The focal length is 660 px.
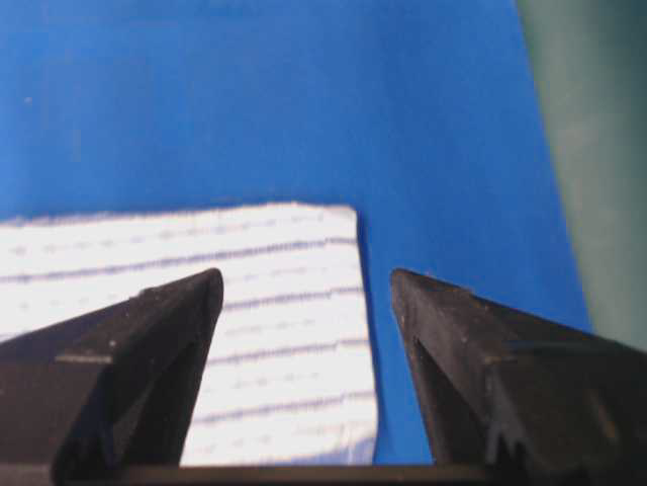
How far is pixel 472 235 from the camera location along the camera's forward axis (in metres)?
0.367

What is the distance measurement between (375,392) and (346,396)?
0.016 metres

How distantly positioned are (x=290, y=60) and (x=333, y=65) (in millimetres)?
25

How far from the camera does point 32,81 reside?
0.345 meters

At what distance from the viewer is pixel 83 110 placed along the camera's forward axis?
1.134ft

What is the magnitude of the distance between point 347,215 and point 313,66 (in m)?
0.093

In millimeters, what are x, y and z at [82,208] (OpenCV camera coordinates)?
(-119, -22, 330)

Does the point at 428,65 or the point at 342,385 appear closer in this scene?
the point at 342,385

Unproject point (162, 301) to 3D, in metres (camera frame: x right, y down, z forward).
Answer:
(-0.029, 0.009, 0.120)

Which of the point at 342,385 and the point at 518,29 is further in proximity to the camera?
the point at 518,29

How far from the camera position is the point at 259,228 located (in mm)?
344

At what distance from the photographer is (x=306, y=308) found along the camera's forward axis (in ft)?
1.104

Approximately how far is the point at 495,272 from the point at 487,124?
0.092 metres

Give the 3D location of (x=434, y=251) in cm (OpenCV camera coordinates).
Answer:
(6.3, -0.1, 36.0)

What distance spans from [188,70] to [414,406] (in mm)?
218

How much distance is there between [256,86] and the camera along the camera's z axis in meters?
0.369

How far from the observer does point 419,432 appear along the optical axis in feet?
1.077

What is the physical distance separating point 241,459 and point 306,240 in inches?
4.50

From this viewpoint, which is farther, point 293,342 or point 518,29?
point 518,29

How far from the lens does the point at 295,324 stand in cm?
33.3

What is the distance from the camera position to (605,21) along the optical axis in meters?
0.423
